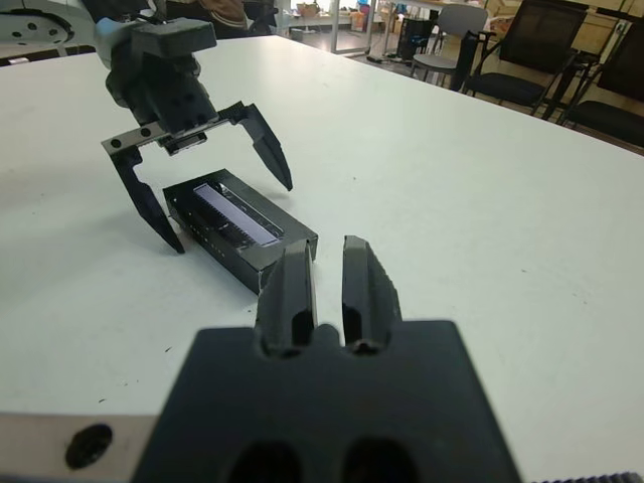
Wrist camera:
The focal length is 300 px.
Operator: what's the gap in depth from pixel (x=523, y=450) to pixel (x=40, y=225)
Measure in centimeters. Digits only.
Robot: 8.6
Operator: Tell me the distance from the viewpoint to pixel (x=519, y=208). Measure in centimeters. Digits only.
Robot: 30.6
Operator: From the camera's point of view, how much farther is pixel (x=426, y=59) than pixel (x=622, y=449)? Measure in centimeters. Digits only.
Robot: 215.5
